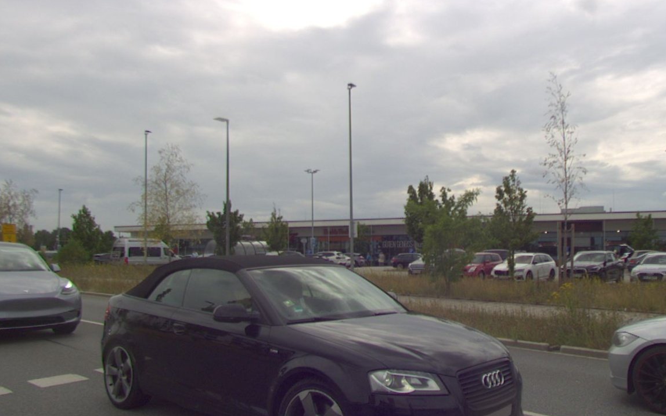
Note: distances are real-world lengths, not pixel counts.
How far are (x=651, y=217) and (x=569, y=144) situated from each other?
56.7 m

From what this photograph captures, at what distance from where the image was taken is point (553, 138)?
1716cm

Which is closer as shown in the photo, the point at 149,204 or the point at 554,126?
the point at 554,126

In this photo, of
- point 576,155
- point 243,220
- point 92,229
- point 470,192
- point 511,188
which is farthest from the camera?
point 92,229

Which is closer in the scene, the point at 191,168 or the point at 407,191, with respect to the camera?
the point at 407,191

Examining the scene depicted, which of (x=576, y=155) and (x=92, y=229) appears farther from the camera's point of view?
(x=92, y=229)

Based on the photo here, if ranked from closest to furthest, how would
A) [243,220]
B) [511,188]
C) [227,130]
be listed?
[511,188] → [227,130] → [243,220]

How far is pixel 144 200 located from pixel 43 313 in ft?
75.4

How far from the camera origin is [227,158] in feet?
86.5

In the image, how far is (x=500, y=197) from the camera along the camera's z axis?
80.4 ft

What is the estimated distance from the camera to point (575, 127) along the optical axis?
55.0 ft

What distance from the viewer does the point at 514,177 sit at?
24193 millimetres

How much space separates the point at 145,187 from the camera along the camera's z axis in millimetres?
32432

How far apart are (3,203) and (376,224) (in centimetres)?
4582

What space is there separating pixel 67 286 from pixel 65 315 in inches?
25.4

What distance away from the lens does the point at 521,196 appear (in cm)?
2379

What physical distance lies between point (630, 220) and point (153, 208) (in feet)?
185

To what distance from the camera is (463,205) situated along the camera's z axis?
18403mm

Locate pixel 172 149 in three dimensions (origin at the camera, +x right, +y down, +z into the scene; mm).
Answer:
(-8818, -3135, 33324)

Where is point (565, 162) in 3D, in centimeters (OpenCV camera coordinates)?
(704, -136, 1706)

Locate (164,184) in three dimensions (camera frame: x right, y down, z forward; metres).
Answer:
(-9.13, -1.22, 32.73)

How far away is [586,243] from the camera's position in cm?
7166

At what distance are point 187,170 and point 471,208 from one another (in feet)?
62.6
